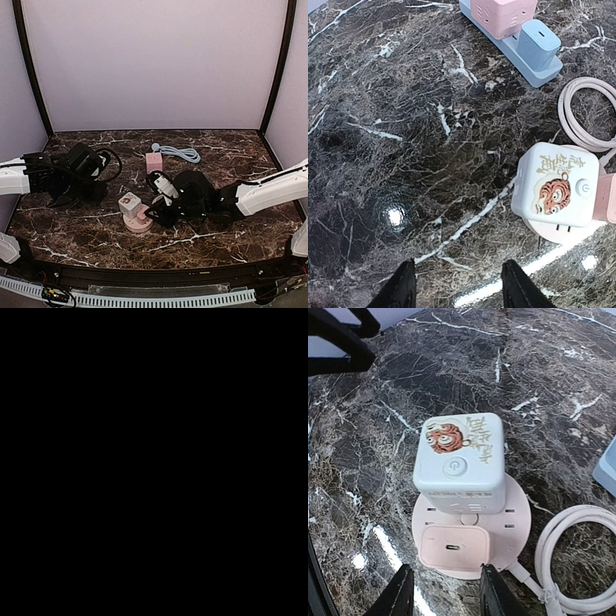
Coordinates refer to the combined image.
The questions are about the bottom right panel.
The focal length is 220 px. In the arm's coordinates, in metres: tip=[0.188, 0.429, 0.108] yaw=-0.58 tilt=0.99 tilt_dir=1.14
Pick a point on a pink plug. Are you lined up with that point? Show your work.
Pink plug: pixel (456, 547)
Where the gripper would land if lowered straight down: (457, 574)
Gap right in the picture ≈ 0.000 m
Gap up in the picture ≈ 0.017 m
Picture right, in the arm's axes = (cos(yaw), sin(yaw)) = (cos(-0.58), sin(-0.58)) = (0.836, -0.548)
Picture up, in the arm's axes = (-sin(yaw), cos(yaw)) = (0.548, 0.836)
Move = gap right × picture right + gap up × picture up = 0.000 × (0.836, -0.548) + 0.017 × (0.548, 0.836) = (0.009, 0.014) m
Target = tip + move = (0.188, 0.429) + (0.009, 0.014) = (0.197, 0.443) m
Distance to move = √(0.009² + 0.014²) = 0.017 m
Lined up (within 0.02 m)? 0.017 < 0.02, so yes
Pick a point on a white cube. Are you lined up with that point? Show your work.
White cube: pixel (459, 459)
Where the gripper would land if lowered straight down: (457, 574)
Gap right in the picture ≈ 0.006 m
Gap up in the picture ≈ 0.065 m
Picture right, in the arm's axes = (cos(yaw), sin(yaw)) = (cos(-0.58), sin(-0.58)) = (0.836, -0.548)
Picture up, in the arm's axes = (-sin(yaw), cos(yaw)) = (0.548, 0.836)
Move = gap right × picture right + gap up × picture up = 0.006 × (0.836, -0.548) + 0.065 × (0.548, 0.836) = (0.041, 0.051) m
Target = tip + move = (0.188, 0.429) + (0.041, 0.051) = (0.229, 0.480) m
Distance to move = √(0.041² + 0.051²) = 0.065 m
Lined up (within 0.02 m)? 0.065 ≥ 0.02, so no
